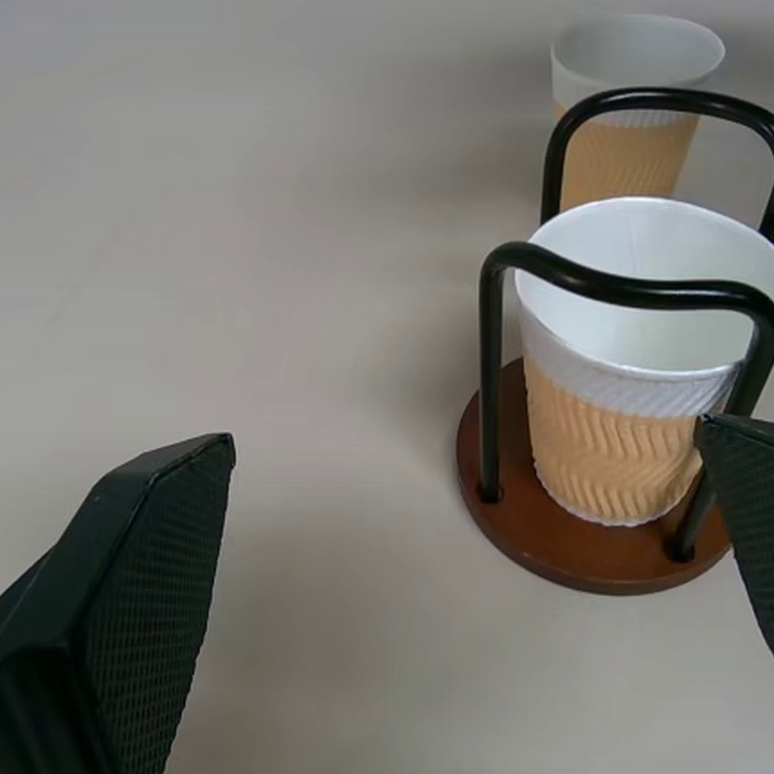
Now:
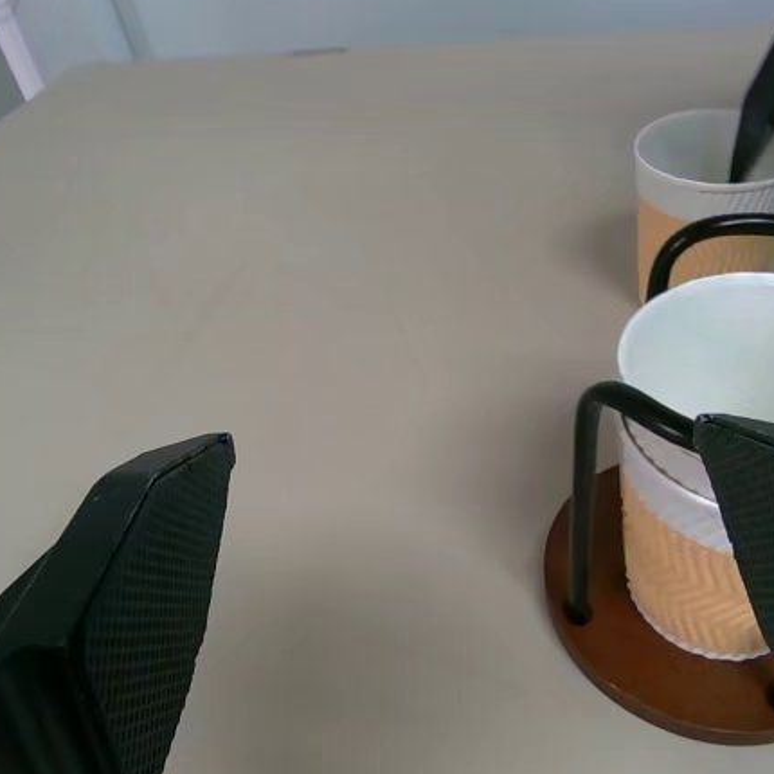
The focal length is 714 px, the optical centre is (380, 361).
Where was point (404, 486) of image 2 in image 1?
[327, 384]
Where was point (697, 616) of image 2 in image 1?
[596, 484]
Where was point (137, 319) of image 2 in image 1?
[57, 231]
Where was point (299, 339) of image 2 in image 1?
[224, 247]
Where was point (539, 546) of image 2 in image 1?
[456, 435]
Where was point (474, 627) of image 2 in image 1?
[393, 510]
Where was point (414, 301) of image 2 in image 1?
[340, 209]
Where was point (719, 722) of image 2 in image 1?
[615, 582]
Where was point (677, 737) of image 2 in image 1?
[579, 598]
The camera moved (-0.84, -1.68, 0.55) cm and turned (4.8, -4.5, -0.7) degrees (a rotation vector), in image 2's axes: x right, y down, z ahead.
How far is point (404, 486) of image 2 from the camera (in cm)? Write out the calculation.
Match in image 1: (327, 384)
Lens distortion: small
Without the rotation = (327, 384) rotated by (-4.8, 4.5, 0.7) degrees = (382, 444)
Shift in y = 444 - 486 = -42 px
Pixels from centre = 444 - 361 = 83 px
Depth = (focal length * move down - pixels from centre * move ahead) / shift = (714 * (-1.68) - 83 * 0.55) / (-42) = (-1199.52 - 45.65) / (-42) = -1245.17 / (-42) = 29.6 cm
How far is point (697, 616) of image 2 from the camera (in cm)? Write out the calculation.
Match in image 1: (596, 484)
Lens distortion: small
Without the rotation = (596, 484) rotated by (-4.8, 4.5, 0.7) degrees = (662, 554)
Shift in y = 554 - 616 = -62 px
Pixels from centre = 554 - 361 = 193 px
Depth = (focal length * move down - pixels from centre * move ahead) / shift = (714 * (-1.68) - 193 * 0.55) / (-62) = (-1199.52 - 106.15) / (-62) = -1305.67 / (-62) = 21.1 cm
